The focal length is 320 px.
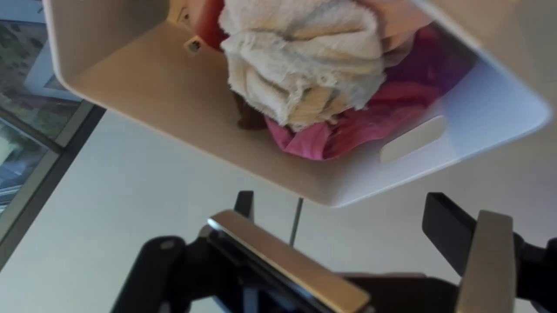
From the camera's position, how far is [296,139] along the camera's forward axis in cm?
35.6

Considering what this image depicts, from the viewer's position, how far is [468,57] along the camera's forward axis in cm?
30.0

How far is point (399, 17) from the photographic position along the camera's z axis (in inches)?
8.26

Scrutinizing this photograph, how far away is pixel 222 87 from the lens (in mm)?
424

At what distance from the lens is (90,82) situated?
13.50 inches

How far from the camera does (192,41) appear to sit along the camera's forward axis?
0.405 metres

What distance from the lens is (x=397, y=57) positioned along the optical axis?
0.293m
